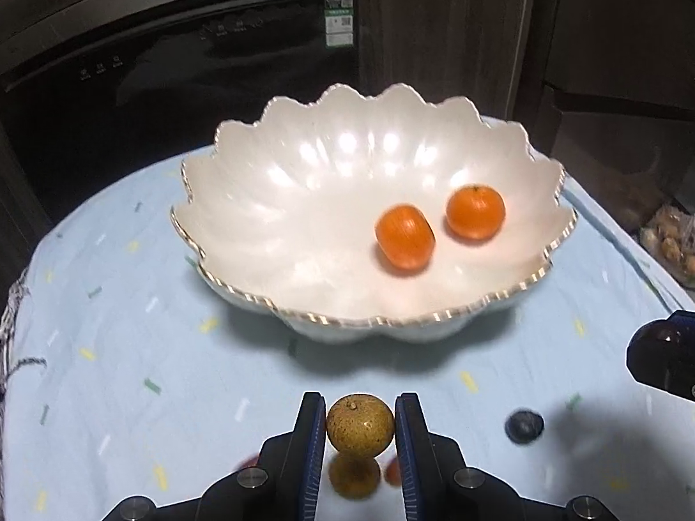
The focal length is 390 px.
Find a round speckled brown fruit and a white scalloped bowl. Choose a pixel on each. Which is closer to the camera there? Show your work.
Round speckled brown fruit: at (358, 424), depth ≈ 11.7 cm
White scalloped bowl: at (287, 197), depth ≈ 32.8 cm
Depths: 11.7 < 32.8
Closer: round speckled brown fruit
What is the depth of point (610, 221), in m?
0.320
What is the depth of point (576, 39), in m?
0.480
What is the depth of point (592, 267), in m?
0.284
